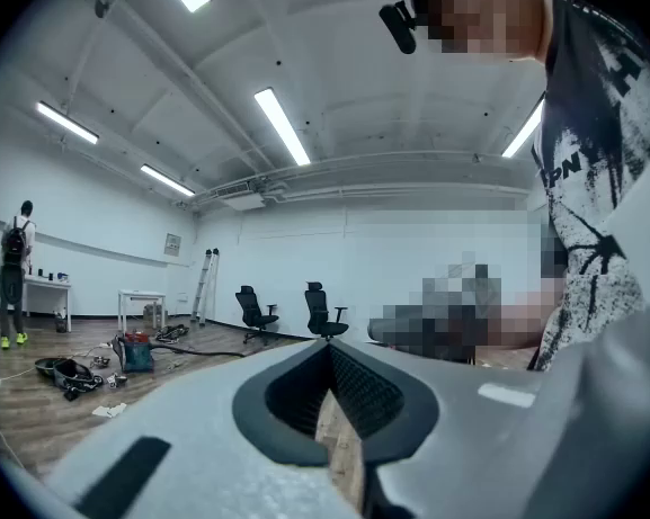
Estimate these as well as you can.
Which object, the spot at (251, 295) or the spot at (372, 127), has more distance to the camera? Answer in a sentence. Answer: The spot at (251, 295) is more distant.
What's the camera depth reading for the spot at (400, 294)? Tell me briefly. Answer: Roughly 2.84 m.
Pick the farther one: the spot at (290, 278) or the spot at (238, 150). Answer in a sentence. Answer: The spot at (290, 278), it's more distant.
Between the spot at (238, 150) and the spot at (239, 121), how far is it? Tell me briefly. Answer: 0.53 m
